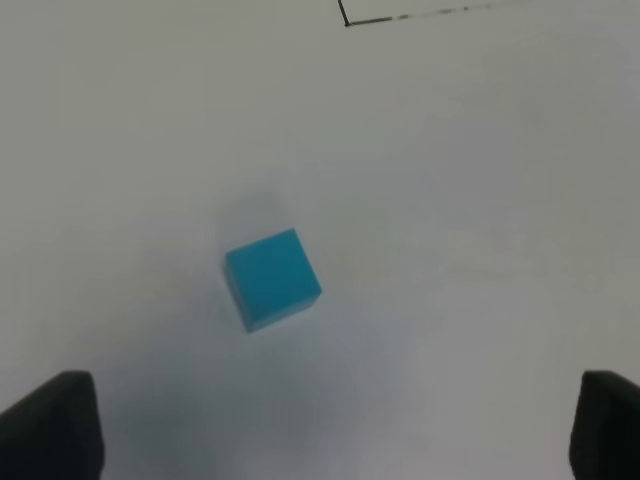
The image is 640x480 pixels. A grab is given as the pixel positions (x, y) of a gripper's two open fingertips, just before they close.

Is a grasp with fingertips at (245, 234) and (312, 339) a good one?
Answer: Yes

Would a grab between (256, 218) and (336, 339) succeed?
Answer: Yes

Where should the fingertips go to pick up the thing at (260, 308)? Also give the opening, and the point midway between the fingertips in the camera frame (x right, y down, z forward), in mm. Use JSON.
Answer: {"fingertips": [[216, 310], [318, 270]], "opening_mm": 63, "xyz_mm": [-32, 26, 344]}

